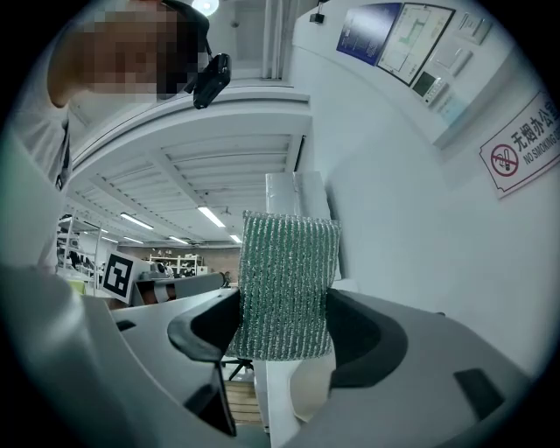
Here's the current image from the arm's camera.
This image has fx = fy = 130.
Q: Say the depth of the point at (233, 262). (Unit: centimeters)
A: 534.4 cm
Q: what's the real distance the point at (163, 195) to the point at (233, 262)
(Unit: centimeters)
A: 387.1 cm
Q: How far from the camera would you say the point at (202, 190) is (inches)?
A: 90.8 in
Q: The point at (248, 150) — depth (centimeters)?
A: 164.7 cm
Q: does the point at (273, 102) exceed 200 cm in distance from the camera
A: No
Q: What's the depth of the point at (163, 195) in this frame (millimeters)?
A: 2208 mm
